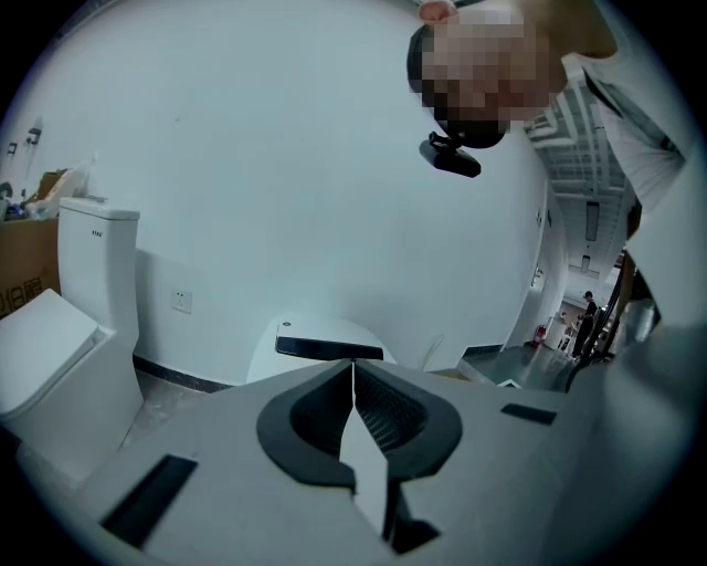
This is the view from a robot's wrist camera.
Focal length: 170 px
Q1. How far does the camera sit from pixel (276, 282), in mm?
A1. 513 millimetres

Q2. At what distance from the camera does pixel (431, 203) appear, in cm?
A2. 61.5 centimetres

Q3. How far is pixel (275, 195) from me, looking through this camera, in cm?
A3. 44.4 centimetres

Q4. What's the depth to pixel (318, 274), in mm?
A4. 551 millimetres

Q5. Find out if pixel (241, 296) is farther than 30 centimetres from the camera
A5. yes

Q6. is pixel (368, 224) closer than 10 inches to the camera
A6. no

